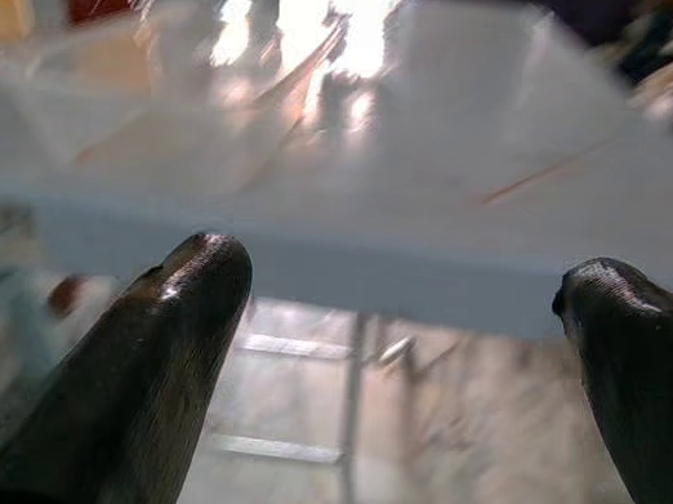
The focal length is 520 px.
I'd like the distance from the camera to the surface at 67,169.
roughly 246 mm
Give me the depth of the surface at 306,201.
roughly 237 mm
Taking depth into account, what's the distance between the surface at 67,169 and the surface at 285,199?
roughly 103 mm
Report the depth value at the surface at 59,230.
roughly 219 mm
Does the camera see the surface at 567,155 from a shorter distance than the surface at 585,291? Write 1 for yes and 0 for no.
0
What is the depth value of the surface at 414,227?
roughly 230 mm
Give me the depth of the surface at 285,199.
roughly 237 mm
